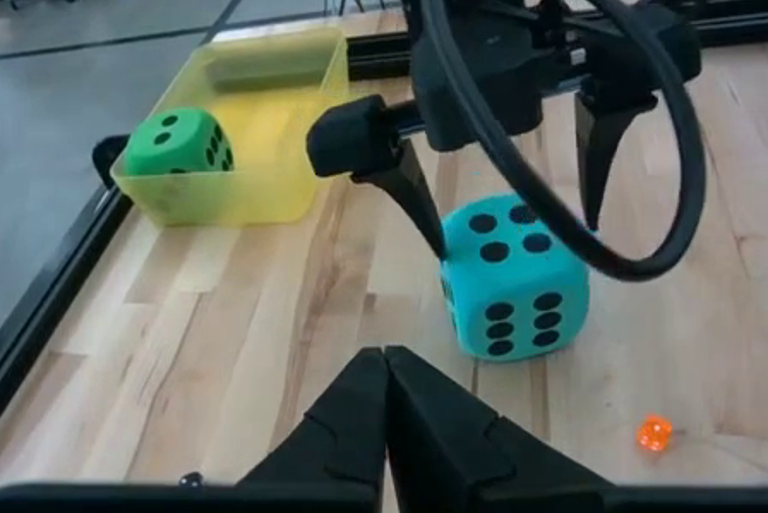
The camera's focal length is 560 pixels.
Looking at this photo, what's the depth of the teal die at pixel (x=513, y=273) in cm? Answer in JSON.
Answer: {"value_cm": 31.7}
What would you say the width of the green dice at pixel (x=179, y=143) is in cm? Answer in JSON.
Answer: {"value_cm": 8.8}
